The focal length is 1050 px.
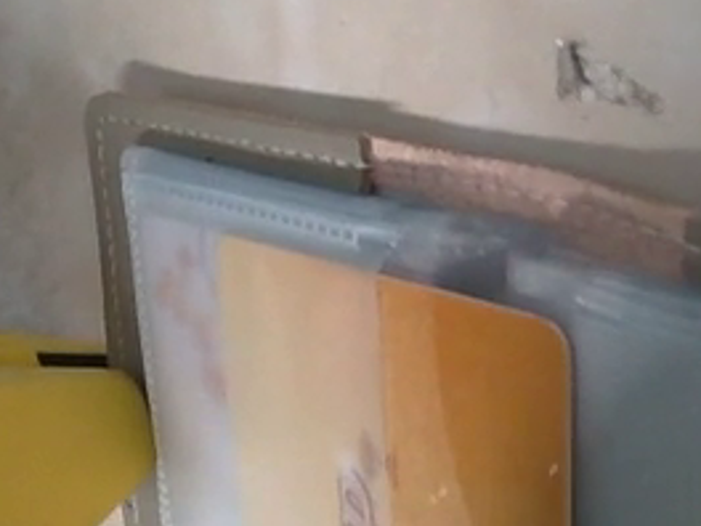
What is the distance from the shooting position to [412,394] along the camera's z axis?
0.113m

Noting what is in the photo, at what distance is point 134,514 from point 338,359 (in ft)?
0.251

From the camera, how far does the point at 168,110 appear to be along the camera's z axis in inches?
6.04

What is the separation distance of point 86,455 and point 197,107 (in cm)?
5.1

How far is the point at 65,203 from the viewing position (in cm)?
18.6

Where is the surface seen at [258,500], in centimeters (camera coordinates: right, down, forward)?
(-1.2, 3.3, 14.7)

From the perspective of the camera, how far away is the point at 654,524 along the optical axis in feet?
0.294

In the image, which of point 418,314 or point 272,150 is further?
point 272,150

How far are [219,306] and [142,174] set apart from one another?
24 millimetres

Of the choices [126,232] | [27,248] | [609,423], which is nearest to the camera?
[609,423]

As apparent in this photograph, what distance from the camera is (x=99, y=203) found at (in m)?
0.174

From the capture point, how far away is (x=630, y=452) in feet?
0.298

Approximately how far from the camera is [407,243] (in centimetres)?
11.2

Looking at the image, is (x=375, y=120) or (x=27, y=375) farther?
(x=27, y=375)

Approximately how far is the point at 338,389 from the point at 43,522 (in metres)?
0.048

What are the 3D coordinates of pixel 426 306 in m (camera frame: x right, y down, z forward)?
(0.008, 0.005, 0.110)

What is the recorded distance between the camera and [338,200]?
0.405 feet

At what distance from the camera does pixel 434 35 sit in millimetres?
110

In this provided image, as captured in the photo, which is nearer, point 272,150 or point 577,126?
point 577,126

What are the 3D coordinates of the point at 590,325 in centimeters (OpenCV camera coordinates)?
(2.2, 0.6, 9.3)

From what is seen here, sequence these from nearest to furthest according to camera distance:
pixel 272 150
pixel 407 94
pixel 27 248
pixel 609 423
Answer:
pixel 609 423
pixel 407 94
pixel 272 150
pixel 27 248

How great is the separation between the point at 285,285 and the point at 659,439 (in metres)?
0.055

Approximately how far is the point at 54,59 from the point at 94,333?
1.84 inches
